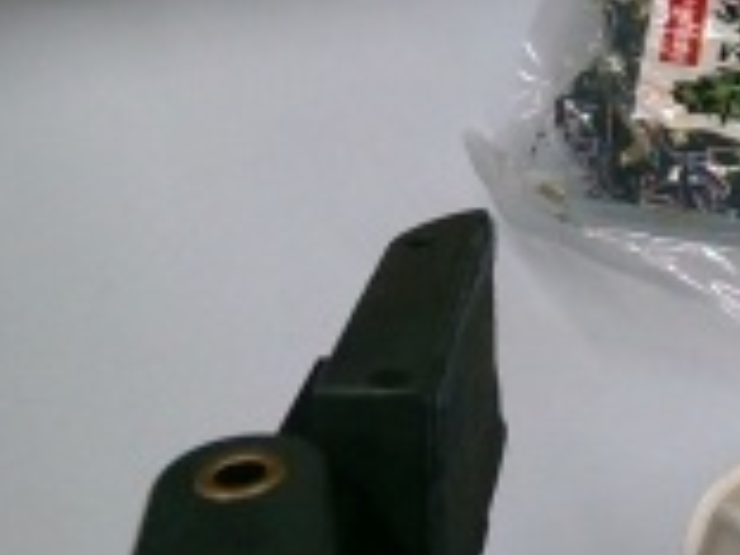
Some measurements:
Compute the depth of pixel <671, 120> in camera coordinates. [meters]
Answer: 0.309 meters.
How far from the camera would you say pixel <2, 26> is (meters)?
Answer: 0.403 meters.
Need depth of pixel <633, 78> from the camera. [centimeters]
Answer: 32.4 centimeters.
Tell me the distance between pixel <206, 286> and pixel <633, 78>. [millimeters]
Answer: 147 millimeters.
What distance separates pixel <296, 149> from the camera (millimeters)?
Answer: 344 millimeters.
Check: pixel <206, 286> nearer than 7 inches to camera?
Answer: No.
